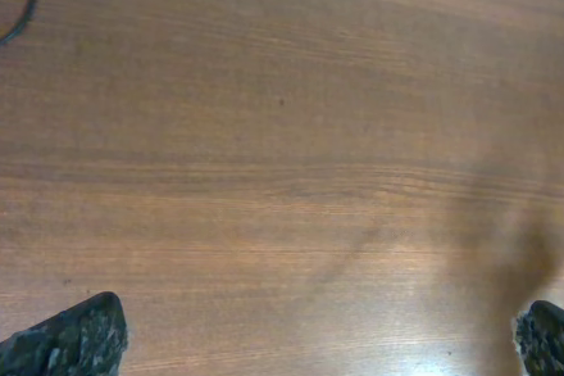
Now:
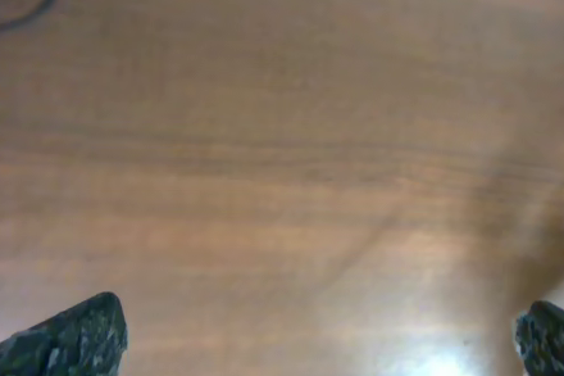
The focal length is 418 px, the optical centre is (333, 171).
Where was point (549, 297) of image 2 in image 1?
[529, 303]
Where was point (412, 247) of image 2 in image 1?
[393, 258]
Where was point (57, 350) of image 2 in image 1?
on the gripper
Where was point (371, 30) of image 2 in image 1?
[347, 46]
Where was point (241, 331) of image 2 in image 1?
[224, 350]
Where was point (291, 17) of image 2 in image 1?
[268, 34]
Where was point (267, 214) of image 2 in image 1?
[248, 231]
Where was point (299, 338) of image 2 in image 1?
[283, 354]
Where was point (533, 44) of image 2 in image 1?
[506, 56]
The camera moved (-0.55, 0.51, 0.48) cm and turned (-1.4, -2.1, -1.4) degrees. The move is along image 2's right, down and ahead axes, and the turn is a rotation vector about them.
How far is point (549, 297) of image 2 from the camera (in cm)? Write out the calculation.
In image 1: (529, 303)
Lens distortion: small
Without the rotation = (529, 303) rotated by (1.4, 2.1, 1.4) degrees = (543, 299)
Shift in x = 543 − 549 = -6 px, too small to triangulate
Depth by eye ≈ 53.1 cm
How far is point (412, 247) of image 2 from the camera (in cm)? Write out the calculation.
In image 1: (393, 258)
Lens distortion: small
Without the rotation = (393, 258) rotated by (1.4, 2.1, 1.4) degrees = (406, 249)
Shift in x = 406 − 412 = -6 px, too small to triangulate
Depth by eye ≈ 49.1 cm
